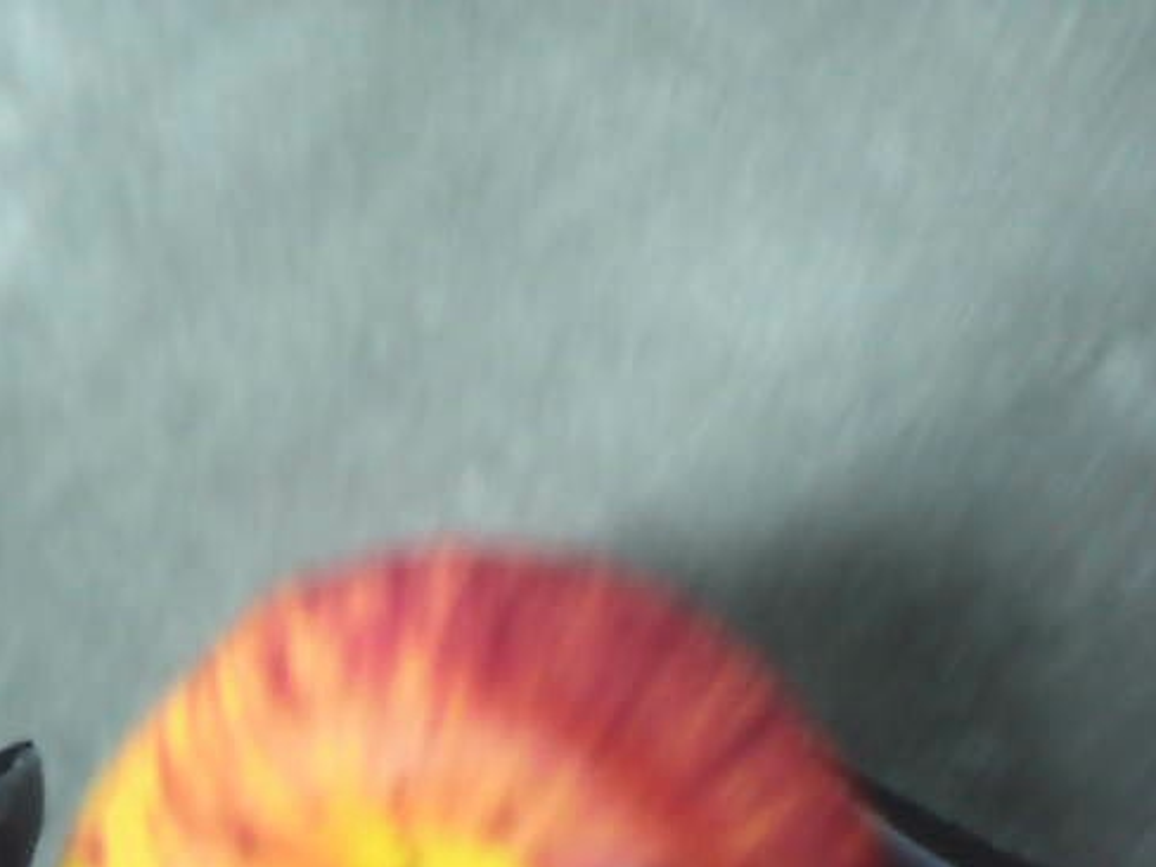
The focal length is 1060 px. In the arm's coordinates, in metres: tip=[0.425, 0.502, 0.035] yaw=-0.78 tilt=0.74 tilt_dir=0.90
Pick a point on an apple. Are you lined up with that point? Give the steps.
Apple: pixel (477, 808)
Spot straight below the gripper: (423, 771)
Error right in the image ≈ 0.008 m
Error up in the image ≈ -0.013 m
Image right, in the arm's axes = (cos(yaw), sin(yaw)) = (cos(-0.78), sin(-0.78)) = (0.711, -0.703)
Image up, in the arm's axes = (-sin(yaw), cos(yaw)) = (0.703, 0.711)
Move = error right × image right + error up × image up = 0.008 × (0.711, -0.703) + (-0.013) × (0.703, 0.711) = (-0.003, -0.015) m
Goal = tip + move = (0.425, 0.502) + (-0.003, -0.015) = (0.422, 0.487) m
Length of the move = √((-0.003)² + (-0.015)²) = 0.015 m
Lined up (within 0.02 m)? 0.015 < 0.02, so yes
